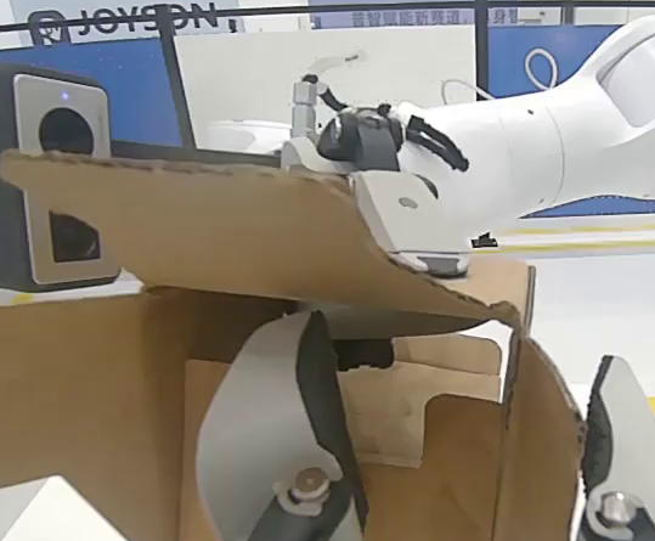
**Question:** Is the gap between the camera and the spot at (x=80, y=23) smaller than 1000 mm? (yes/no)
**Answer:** no

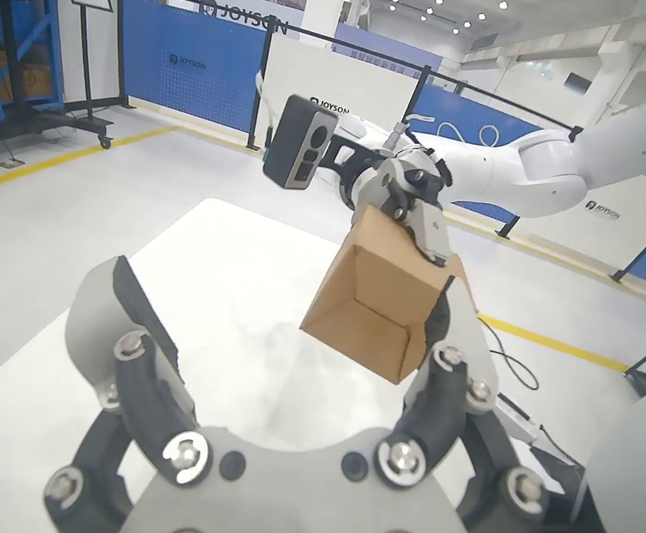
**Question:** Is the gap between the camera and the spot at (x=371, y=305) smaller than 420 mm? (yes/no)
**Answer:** yes

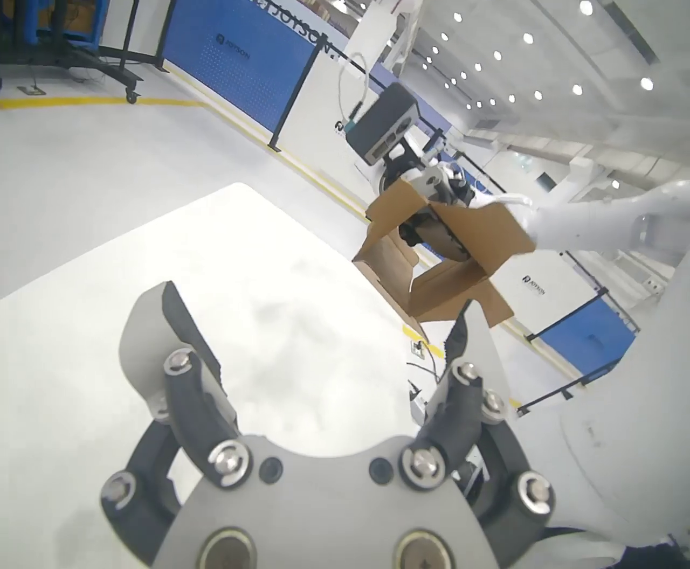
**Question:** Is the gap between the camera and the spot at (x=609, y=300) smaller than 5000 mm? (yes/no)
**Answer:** yes

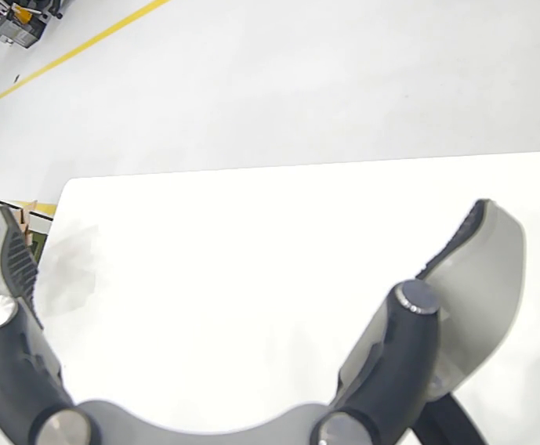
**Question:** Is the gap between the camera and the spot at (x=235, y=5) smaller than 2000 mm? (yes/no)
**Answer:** yes

